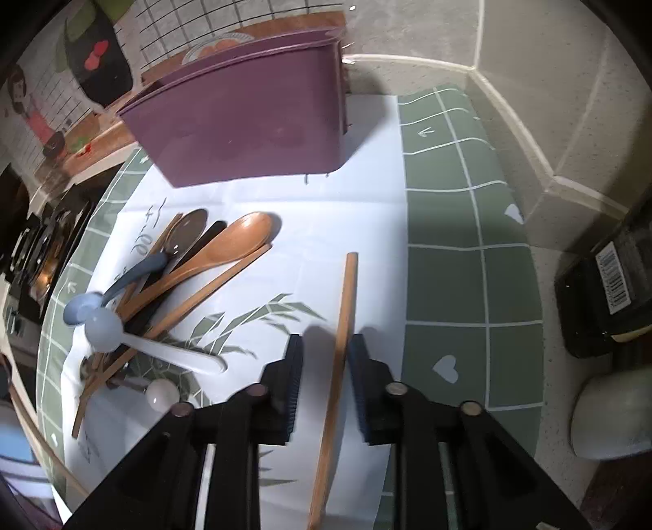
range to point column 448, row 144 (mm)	166
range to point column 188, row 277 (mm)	161
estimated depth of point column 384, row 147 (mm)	191
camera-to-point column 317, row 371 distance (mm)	125
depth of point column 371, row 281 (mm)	141
